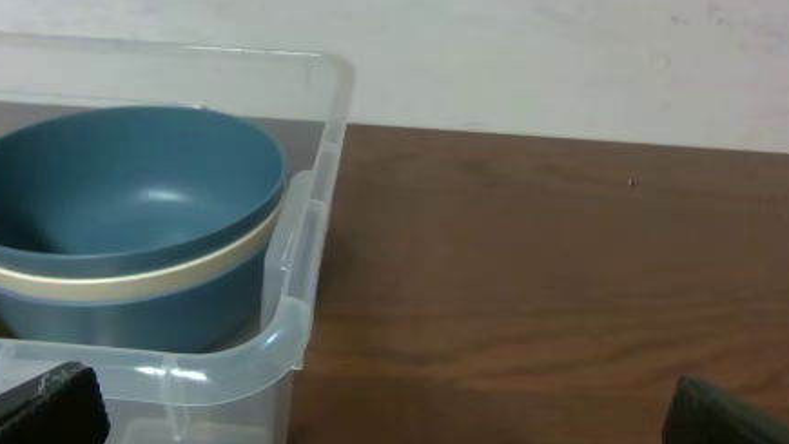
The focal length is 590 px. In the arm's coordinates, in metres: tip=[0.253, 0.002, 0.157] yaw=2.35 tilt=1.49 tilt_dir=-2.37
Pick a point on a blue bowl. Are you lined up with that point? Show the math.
Blue bowl: pixel (113, 191)
Going straight down, the gripper lands: below the image
Error right in the image: about -0.169 m
Error up in the image: about 0.267 m
Image right, in the arm's axes = (cos(yaw), sin(yaw)) = (cos(2.35), sin(2.35)) = (-0.703, 0.711)
Image up, in the arm's axes = (-sin(yaw), cos(yaw)) = (-0.711, -0.703)
Move = error right * image right + error up * image up = -0.169 * (-0.703, 0.711) + 0.267 * (-0.711, -0.703) = (-0.071, -0.308) m
New position = tip + move = (0.253, 0.002) + (-0.071, -0.308) = (0.182, -0.306) m
Distance to move = sqrt((-0.071)^2 + (-0.308)^2) = 0.316 m
Lined up (within 0.02 m)? 0.316 >= 0.02, so no
